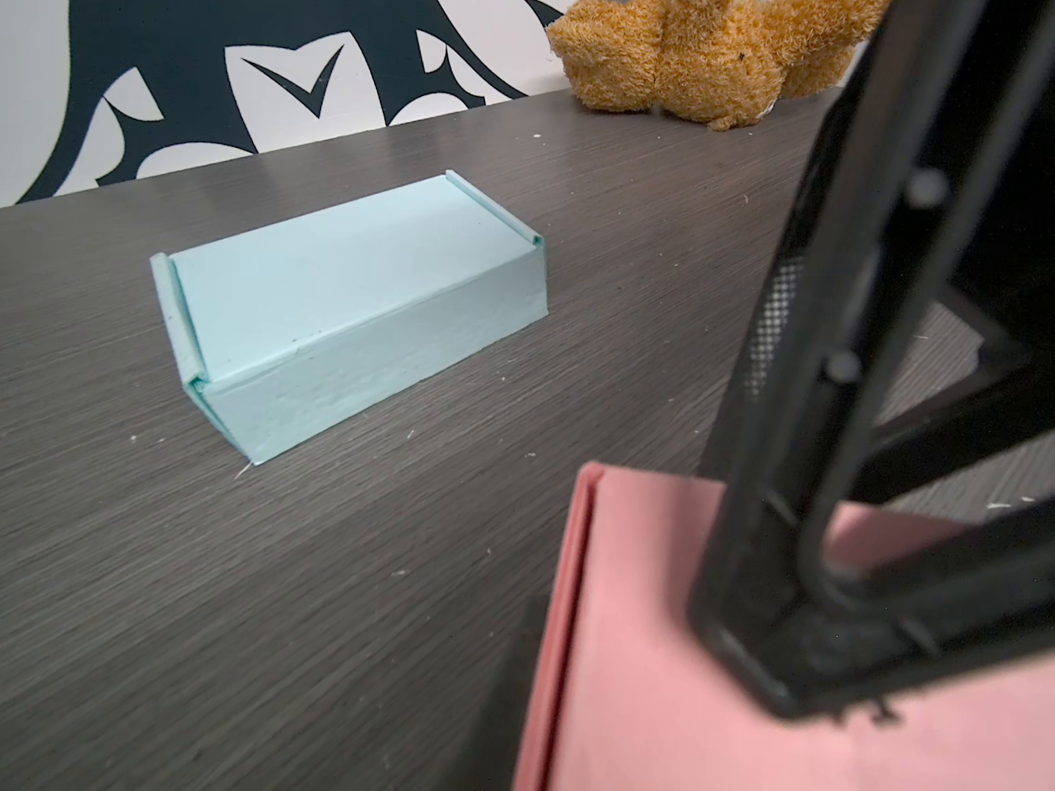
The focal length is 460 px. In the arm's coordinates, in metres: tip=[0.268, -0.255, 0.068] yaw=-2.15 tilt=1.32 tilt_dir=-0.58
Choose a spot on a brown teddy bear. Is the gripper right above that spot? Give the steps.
Brown teddy bear: at (709, 52)
Spot straight below the gripper: (583, 627)
Gap right in the picture ~ 0.112 m
Gap up in the picture ~ 0.434 m
Picture right, in the arm's axes = (cos(yaw), sin(yaw)) = (cos(-2.15), sin(-2.15)) = (-0.547, -0.837)
Picture up, in the arm's axes = (-sin(yaw), cos(yaw)) = (0.837, -0.547)
Move = gap right * picture right + gap up * picture up = 0.112 * (-0.547, -0.837) + 0.434 * (0.837, -0.547) = (0.302, -0.331) m
Goal = tip + move = (0.268, -0.255) + (0.302, -0.331) = (0.570, -0.586) m
Distance to move = sqrt(0.302**2 + (-0.331)**2) = 0.448 m
Lined up (within 0.02 m)? 0.448 >= 0.02, so no
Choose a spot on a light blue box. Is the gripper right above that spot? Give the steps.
Light blue box: at (320, 309)
Spot straight below the gripper: (583, 627)
Gap right in the picture ~ -0.109 m
Gap up in the picture ~ 0.121 m
Picture right, in the arm's axes = (cos(yaw), sin(yaw)) = (cos(-2.15), sin(-2.15)) = (-0.547, -0.837)
Picture up, in the arm's axes = (-sin(yaw), cos(yaw)) = (0.837, -0.547)
Move = gap right * picture right + gap up * picture up = -0.109 * (-0.547, -0.837) + 0.121 * (0.837, -0.547) = (0.161, 0.025) m
Goal = tip + move = (0.268, -0.255) + (0.161, 0.025) = (0.429, -0.230) m
Distance to move = sqrt(0.161**2 + 0.025**2) = 0.163 m
Lined up (within 0.02 m)? 0.163 >= 0.02, so no
